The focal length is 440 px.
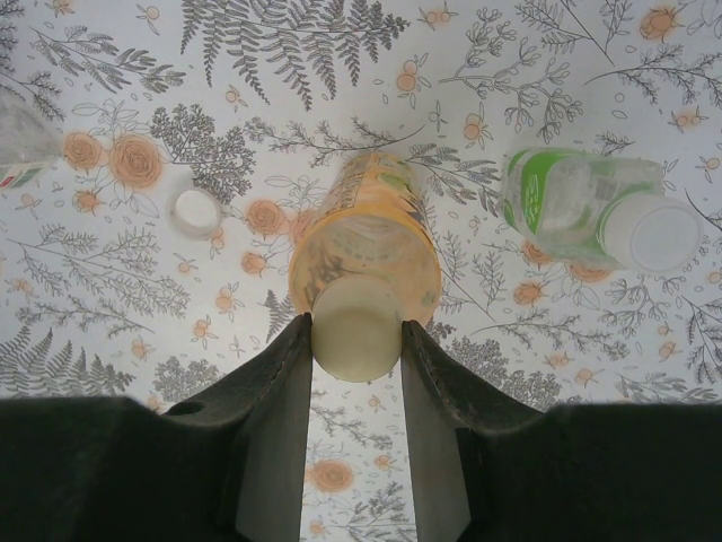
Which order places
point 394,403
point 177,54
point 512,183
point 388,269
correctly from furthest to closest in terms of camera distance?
1. point 394,403
2. point 177,54
3. point 512,183
4. point 388,269

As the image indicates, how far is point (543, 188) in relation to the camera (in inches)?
9.30

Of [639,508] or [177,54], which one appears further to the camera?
[177,54]

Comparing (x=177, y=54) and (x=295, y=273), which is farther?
(x=177, y=54)

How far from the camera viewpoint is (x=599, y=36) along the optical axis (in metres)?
0.295

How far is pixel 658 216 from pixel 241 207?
27.1 centimetres

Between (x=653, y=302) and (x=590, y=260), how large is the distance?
7.20 inches

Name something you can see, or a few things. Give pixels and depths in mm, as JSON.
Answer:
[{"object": "white cap", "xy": [195, 212], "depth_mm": 346}, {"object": "amber bottle", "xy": [367, 243], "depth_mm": 167}, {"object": "pale yellow cap", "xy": [355, 316], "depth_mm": 137}, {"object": "green bottle", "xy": [564, 203], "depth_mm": 218}]

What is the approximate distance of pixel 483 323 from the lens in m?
0.365

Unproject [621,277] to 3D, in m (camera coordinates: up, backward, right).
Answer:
(-0.006, -0.347, 0.203)

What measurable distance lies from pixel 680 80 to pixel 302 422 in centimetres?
34.3

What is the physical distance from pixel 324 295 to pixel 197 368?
0.291 metres

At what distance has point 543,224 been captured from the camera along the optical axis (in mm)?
235

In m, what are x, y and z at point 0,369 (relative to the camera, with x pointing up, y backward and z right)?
(-0.092, -0.403, -0.333)

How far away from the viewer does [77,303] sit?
37.7 centimetres

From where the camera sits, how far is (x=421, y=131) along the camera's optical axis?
0.319 meters

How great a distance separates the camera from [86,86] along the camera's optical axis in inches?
12.59

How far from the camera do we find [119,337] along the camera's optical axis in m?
0.386
